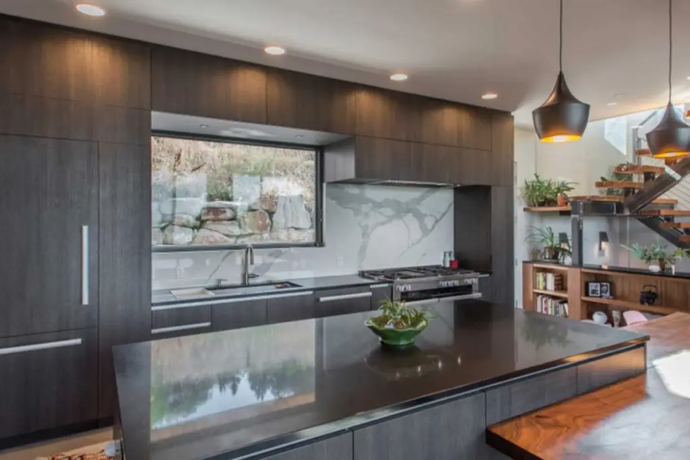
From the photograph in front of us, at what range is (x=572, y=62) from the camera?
11.2 ft

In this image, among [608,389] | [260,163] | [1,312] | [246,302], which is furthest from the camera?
[260,163]

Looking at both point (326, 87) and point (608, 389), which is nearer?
point (608, 389)

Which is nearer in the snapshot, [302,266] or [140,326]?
[140,326]

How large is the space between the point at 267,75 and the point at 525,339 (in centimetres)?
267

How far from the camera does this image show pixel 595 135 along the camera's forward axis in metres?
6.78

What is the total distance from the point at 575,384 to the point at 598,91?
3.41m

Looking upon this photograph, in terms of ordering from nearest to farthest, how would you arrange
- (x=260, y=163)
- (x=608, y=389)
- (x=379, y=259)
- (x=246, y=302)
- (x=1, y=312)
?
(x=608, y=389), (x=1, y=312), (x=246, y=302), (x=260, y=163), (x=379, y=259)

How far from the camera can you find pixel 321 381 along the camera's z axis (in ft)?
4.91

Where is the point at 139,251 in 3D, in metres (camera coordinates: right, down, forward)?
(-1.40, 0.15, 2.99)

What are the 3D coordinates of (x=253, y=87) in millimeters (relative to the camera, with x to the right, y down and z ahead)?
(-711, -1099, 3385)

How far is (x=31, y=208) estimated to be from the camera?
2668mm

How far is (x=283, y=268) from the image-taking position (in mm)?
4199

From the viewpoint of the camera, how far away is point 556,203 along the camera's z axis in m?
5.80

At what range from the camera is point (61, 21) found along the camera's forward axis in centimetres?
270

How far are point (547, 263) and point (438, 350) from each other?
14.3 ft

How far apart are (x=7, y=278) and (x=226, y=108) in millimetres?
1775

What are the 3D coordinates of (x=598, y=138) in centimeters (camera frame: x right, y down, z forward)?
(395, -143, 682)

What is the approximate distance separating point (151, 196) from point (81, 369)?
4.27 feet

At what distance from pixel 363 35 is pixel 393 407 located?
8.06 feet

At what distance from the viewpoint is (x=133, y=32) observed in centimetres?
287

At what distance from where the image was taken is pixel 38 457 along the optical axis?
2.63 m

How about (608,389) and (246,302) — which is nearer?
(608,389)
